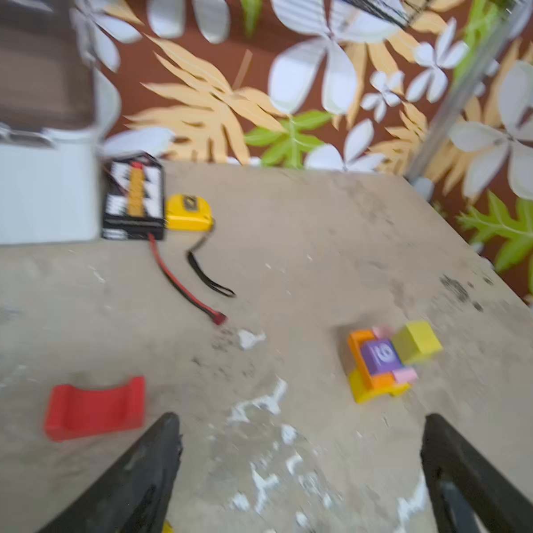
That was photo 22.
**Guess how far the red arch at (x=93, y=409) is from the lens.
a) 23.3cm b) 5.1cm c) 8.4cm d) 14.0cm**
a

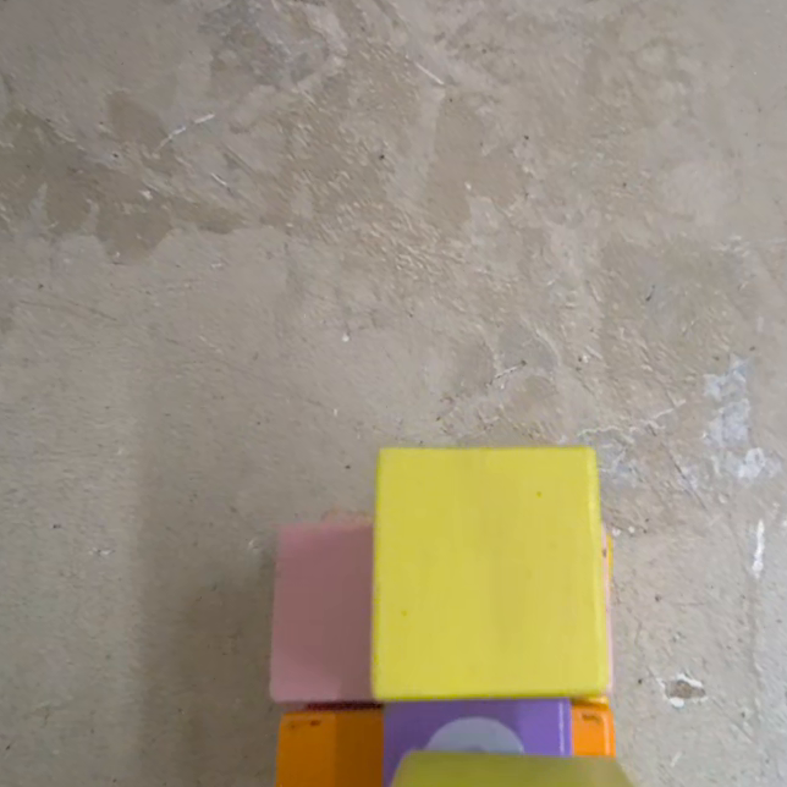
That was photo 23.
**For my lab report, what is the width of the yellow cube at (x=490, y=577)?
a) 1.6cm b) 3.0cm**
b

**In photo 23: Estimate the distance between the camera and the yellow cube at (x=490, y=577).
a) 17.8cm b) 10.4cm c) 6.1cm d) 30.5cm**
b

